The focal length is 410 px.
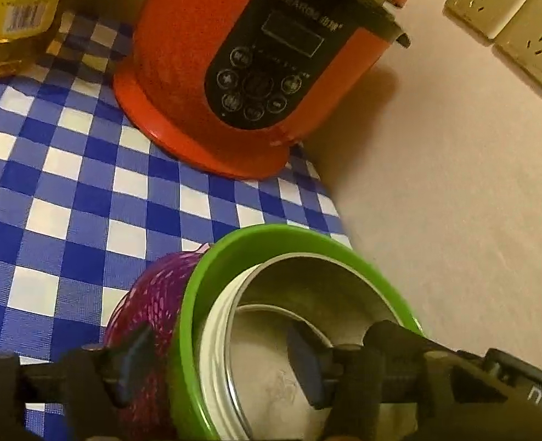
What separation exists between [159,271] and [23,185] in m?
0.124

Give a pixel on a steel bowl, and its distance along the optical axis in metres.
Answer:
[321, 288], 0.210 metres

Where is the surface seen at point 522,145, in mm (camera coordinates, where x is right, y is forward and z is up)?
(217, 298, 63)

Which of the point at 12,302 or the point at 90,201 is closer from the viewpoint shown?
the point at 12,302

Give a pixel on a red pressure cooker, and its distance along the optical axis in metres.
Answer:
[266,41], 0.271 metres

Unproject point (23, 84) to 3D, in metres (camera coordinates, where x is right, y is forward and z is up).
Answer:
(-0.211, 0.295, 0.121)

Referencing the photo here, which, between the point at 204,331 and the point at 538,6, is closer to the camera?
the point at 204,331

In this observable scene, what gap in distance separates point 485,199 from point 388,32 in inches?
6.37

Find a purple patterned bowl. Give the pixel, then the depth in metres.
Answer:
(151, 299), 0.186 metres

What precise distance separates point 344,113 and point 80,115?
307 mm

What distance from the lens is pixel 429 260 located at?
35.6 cm

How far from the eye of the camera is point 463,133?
349mm

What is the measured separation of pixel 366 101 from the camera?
18.07 inches

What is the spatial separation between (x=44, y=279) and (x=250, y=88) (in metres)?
0.198

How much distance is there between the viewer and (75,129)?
0.300 metres

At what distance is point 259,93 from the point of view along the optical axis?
0.300 meters

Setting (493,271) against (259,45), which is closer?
(259,45)

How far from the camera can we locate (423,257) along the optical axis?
1.190 ft

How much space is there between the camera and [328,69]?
0.977ft

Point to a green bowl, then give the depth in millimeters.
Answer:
(200, 278), 151 millimeters

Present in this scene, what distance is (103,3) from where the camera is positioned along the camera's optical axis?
16.42 inches
